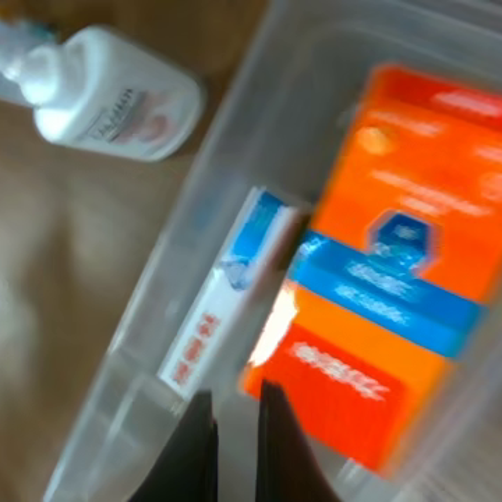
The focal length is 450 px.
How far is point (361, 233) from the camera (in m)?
0.171
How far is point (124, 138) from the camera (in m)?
0.255
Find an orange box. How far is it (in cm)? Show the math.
Location: (455, 162)
Edges: (323, 442), (487, 92)
Size in pixels = sqrt((487 - 323)^2 + (442 - 92)^2) = 387 px
True size ≈ 14.4 cm
Distance = focal length * true size / size in pixels = 450 * 14.4 / 387 = 16.7 cm
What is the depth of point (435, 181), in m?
0.159
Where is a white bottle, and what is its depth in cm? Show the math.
Location: (117, 99)
Edges: (74, 147), (130, 42)
Size in pixels = sqrt((130 - 74)^2 + (147 - 42)^2) = 119 px
True size ≈ 6.0 cm
Distance = focal length * true size / size in pixels = 450 * 6.0 / 119 = 22.7 cm
